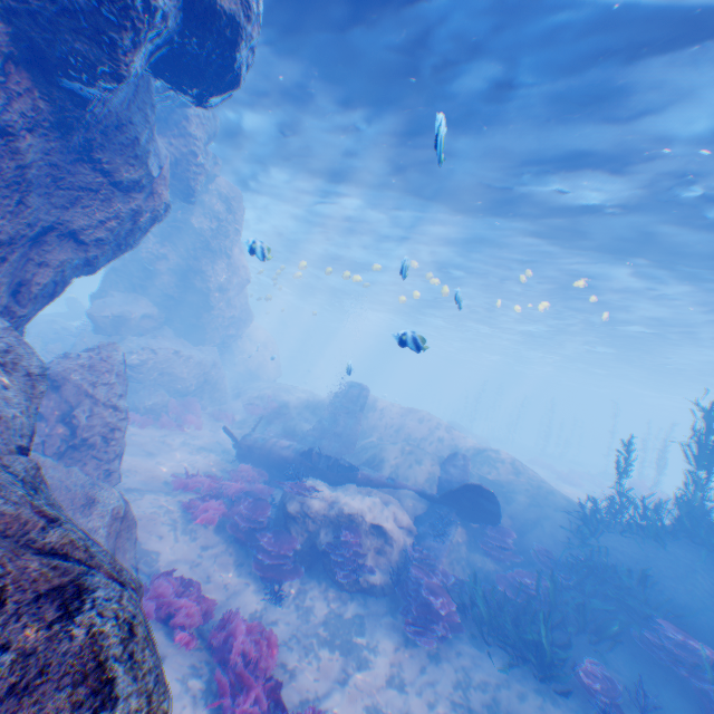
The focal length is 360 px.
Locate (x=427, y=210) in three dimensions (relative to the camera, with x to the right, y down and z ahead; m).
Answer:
(3.35, -6.94, 16.89)

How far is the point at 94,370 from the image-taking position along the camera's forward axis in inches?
371

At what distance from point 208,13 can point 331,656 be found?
12.2 m

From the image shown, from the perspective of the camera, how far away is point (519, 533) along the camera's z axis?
12438 mm

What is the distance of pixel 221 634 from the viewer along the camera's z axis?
22.7ft

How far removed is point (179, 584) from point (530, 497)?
11967 mm

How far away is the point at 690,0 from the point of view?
21.7 feet

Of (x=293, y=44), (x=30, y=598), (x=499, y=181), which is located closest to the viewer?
(x=30, y=598)

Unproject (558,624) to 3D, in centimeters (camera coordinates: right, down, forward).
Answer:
(491, 651, 870)

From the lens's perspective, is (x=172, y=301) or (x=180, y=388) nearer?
(x=180, y=388)

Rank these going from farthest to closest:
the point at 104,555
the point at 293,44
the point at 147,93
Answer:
the point at 293,44 → the point at 147,93 → the point at 104,555

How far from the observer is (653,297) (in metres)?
20.0

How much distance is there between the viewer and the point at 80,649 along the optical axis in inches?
78.2

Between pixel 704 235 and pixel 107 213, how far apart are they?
1926 cm

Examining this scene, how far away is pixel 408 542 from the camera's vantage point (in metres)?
10.8

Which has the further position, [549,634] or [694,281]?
[694,281]

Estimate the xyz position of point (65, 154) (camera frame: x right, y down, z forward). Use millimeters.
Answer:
(-5120, -3554, 6266)

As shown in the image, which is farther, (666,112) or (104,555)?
(666,112)

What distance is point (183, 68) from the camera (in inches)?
245

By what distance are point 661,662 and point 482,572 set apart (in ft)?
13.7

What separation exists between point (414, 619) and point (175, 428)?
13396 mm

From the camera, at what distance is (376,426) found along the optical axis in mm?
19688

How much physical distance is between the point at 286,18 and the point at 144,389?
15.4 metres
